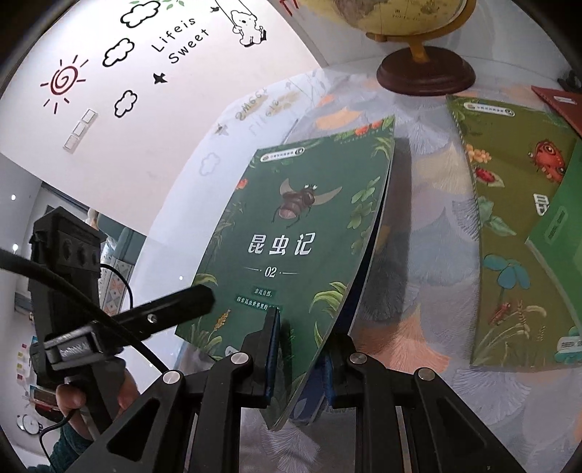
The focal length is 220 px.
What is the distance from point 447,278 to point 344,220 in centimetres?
7.1

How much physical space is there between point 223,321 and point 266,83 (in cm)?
182.6

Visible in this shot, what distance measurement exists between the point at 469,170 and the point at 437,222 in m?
0.05

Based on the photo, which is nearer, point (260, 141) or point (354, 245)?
point (354, 245)

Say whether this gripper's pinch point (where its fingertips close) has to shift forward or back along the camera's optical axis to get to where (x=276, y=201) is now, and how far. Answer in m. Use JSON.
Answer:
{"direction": "forward", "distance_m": 0.048}

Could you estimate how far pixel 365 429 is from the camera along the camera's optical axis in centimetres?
4.4

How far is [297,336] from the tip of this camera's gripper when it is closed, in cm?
1.9

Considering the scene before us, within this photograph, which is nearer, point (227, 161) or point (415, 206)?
point (415, 206)

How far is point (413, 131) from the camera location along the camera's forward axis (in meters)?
0.15

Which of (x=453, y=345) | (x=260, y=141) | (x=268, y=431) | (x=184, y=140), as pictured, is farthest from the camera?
(x=184, y=140)

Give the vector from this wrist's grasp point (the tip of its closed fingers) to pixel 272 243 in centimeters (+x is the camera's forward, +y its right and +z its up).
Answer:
(2.9, -1.6, 4.5)

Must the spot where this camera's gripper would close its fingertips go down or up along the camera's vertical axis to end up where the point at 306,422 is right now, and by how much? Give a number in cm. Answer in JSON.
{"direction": "down", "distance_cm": 7.3}

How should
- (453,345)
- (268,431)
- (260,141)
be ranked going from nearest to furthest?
(453,345) → (268,431) → (260,141)

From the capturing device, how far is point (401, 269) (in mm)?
124

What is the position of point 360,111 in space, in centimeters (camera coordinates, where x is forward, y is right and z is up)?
(20.1, 7.4, 15.8)

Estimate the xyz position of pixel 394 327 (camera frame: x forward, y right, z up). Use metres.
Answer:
(0.114, 0.057, -0.041)

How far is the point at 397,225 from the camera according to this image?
0.14m

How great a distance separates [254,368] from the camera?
0.07 metres

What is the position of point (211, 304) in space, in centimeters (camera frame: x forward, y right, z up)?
(17.1, -6.7, -3.9)

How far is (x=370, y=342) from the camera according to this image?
4.67 inches

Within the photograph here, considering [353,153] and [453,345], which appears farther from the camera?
[353,153]

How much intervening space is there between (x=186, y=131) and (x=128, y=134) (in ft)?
1.17

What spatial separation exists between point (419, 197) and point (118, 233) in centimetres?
159.4

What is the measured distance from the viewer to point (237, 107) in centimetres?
45.5

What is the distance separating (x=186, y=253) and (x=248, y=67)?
66.18 inches

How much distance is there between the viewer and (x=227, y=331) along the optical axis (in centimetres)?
14.8

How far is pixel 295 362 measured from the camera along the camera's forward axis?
103mm
